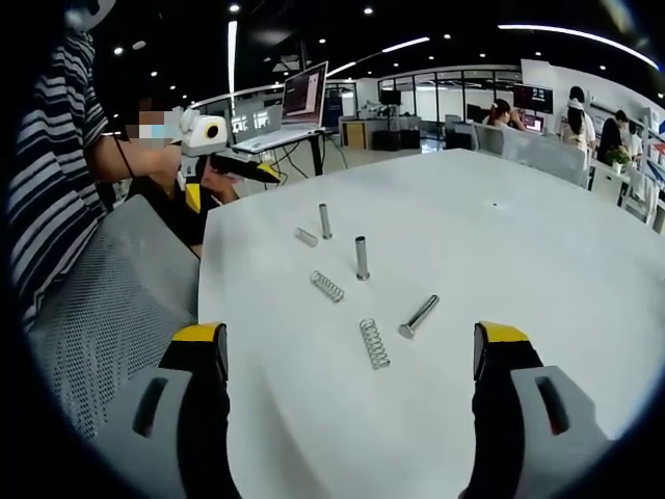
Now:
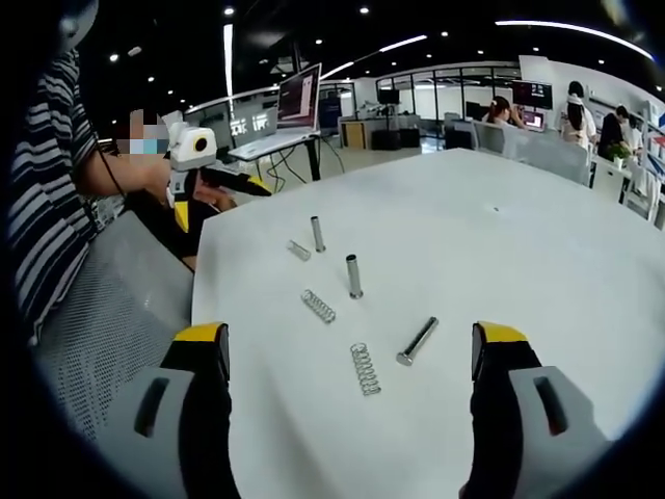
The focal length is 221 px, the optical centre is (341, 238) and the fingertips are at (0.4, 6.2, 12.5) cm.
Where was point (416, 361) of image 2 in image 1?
[417, 334]
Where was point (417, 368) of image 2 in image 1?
[418, 345]
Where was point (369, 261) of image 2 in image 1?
[375, 248]
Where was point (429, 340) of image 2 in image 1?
[430, 315]
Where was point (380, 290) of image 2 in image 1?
[386, 273]
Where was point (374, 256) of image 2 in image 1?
[379, 243]
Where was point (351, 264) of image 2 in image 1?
[360, 245]
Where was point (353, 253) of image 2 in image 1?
[362, 235]
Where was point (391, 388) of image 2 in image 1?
[395, 365]
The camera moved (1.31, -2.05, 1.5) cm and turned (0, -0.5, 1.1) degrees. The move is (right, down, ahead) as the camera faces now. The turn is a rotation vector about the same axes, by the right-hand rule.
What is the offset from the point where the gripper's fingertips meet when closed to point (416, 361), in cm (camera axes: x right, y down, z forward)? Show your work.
Same point in image 1: (417, 334)
Lens distortion: too large to triangulate
Depth by eye ≈ 17.7 cm
Right of the camera ≈ 7.0 cm
Down from the camera ≈ 11.6 cm
Offset = (right, down, depth) − fingertips = (7.0, 11.6, 17.7) − (0.4, 6.2, 12.5) = (6.6, 5.4, 5.2) cm
Between the fingers? no
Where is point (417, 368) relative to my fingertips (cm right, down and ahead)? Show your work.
Same point in image 1: (418, 345)
Lens distortion: too large to triangulate
Depth by eye ≈ 16.9 cm
Right of the camera ≈ 6.9 cm
Down from the camera ≈ 11.9 cm
Offset = (right, down, depth) − fingertips = (6.9, 11.9, 16.9) − (0.4, 6.2, 12.5) = (6.5, 5.7, 4.4) cm
Between the fingers? no
